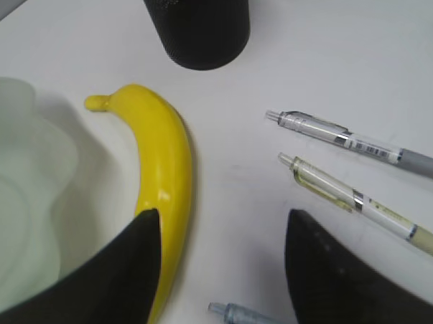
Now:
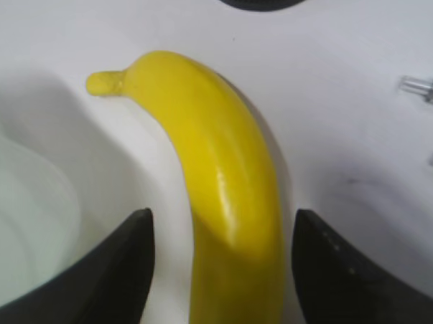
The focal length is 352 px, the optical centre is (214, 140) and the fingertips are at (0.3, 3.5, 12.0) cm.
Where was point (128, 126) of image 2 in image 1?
[108, 130]
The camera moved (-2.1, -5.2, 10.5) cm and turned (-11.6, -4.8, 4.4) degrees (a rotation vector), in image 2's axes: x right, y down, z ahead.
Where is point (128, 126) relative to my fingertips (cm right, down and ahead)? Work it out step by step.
Same point in image 1: (108, 130)
Lens distortion: small
With the camera's turn undone = (108, 130) rotated by (11.6, 4.8, -4.4) degrees = (134, 65)
Disparity in y = 65 − 126 = -61 px
Pixels from centre = 65 − 140 = -75 px
Depth = (focal length × move down − pixels from centre × move ahead) / disparity = (352 × (-5.2) − (-75) × 10.5) / (-61) = (-1830.4 − (-787.5)) / (-61) = -1042.9 / (-61) = 17.1 cm
Right of the camera = (x − centre x) × depth / focal length = (128 − 214) × 17.1 / 352 = -4.2 cm
Down from the camera = (y − centre y) × depth / focal length = (126 − 140) × 17.1 / 352 = -0.7 cm
Offset = (right, down, depth) − fingertips = (-4.2, -0.7, 17.1) − (0.3, 3.5, 12.0) = (-4.5, -4.2, 5.1) cm
Would closing now pinch that exact spot? no
